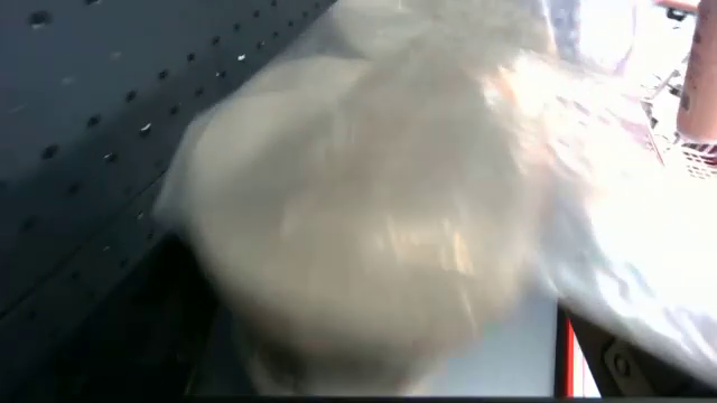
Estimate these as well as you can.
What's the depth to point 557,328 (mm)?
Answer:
266 millimetres
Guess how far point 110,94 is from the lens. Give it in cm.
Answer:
19.8 centimetres
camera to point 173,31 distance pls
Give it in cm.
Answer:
22.2 centimetres
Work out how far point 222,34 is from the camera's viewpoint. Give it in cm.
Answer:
26.4 centimetres
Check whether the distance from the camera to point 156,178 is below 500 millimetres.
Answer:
Yes
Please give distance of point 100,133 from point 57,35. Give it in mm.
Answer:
52 millimetres
